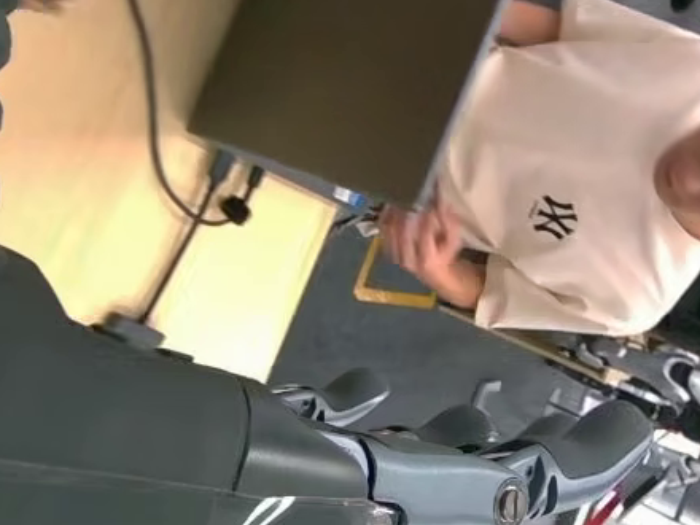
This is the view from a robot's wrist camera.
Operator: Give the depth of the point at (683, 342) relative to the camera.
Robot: 1.9 meters.
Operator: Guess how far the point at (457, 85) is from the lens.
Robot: 0.3 meters.
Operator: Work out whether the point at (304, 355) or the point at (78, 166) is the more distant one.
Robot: The point at (304, 355).
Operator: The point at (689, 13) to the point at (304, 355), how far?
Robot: 2.0 meters.
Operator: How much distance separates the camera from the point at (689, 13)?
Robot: 2.6 meters.
